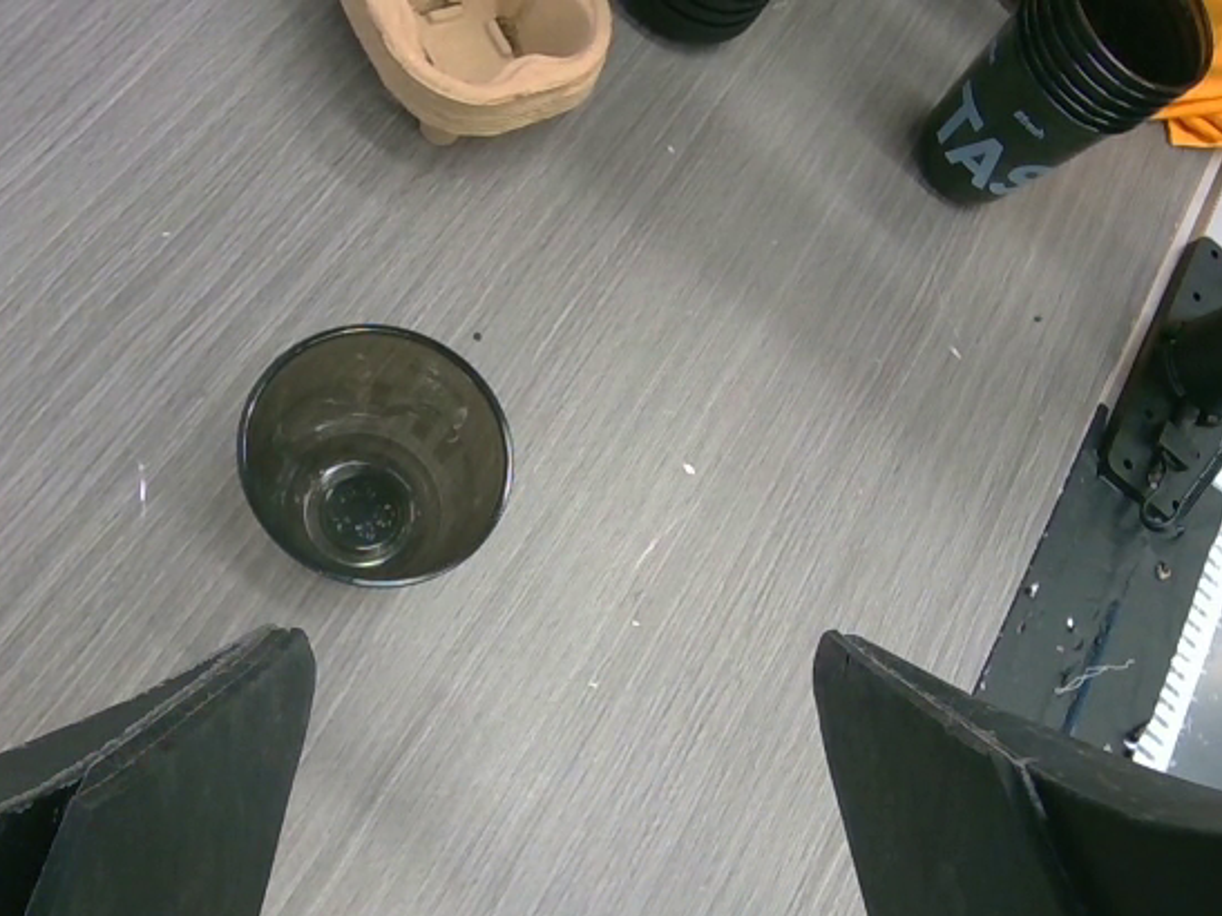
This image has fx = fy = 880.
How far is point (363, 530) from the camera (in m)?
0.369
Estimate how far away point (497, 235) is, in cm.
41.8
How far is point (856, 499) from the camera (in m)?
0.453
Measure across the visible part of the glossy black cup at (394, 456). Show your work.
Real size ≈ 8.7 cm
Edge pixels: (240, 456), (510, 456)
Size in pixels = 510 − 240 = 270 px
